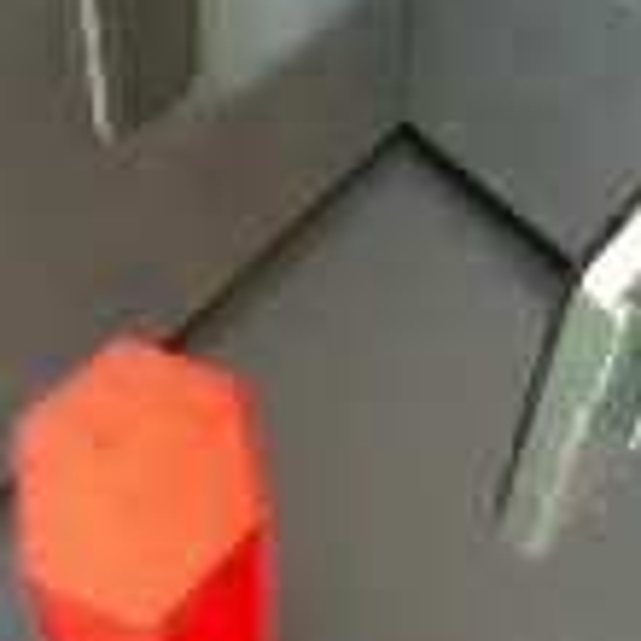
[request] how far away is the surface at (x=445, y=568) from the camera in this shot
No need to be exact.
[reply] 28 cm.
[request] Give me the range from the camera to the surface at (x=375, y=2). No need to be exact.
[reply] 36 cm.
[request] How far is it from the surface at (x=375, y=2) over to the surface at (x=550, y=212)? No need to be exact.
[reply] 9 cm.
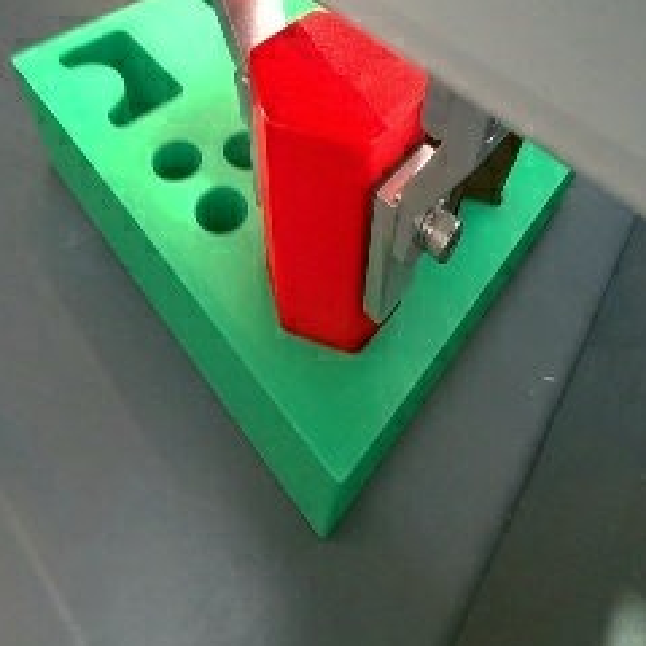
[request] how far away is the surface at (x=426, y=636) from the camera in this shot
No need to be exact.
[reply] 16 cm.
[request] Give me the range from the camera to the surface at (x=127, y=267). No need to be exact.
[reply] 21 cm.
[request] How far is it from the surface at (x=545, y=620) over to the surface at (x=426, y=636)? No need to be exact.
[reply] 4 cm.
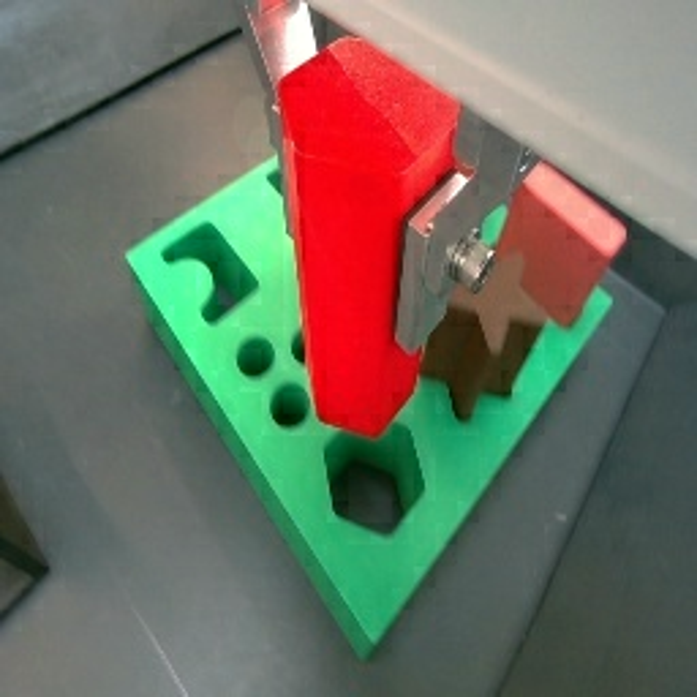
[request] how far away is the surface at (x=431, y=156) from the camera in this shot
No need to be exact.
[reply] 12 cm.
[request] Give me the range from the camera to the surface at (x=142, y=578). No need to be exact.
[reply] 24 cm.
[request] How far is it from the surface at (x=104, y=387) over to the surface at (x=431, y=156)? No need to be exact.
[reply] 26 cm.
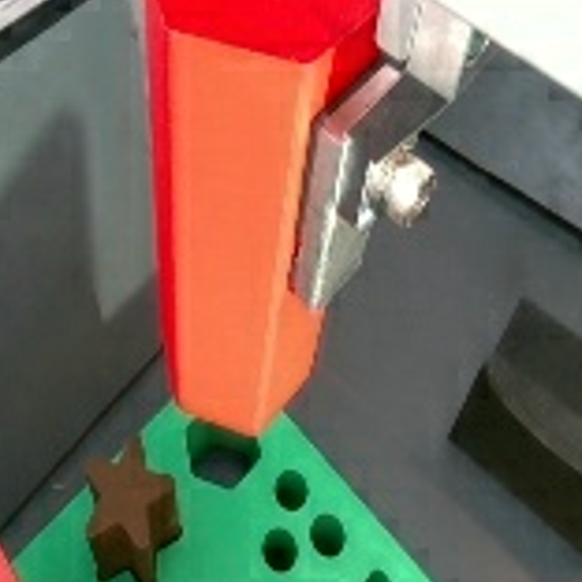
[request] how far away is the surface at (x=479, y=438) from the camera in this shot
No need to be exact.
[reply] 45 cm.
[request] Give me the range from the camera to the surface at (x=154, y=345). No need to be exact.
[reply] 47 cm.
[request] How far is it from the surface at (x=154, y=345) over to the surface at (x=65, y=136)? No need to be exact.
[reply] 14 cm.
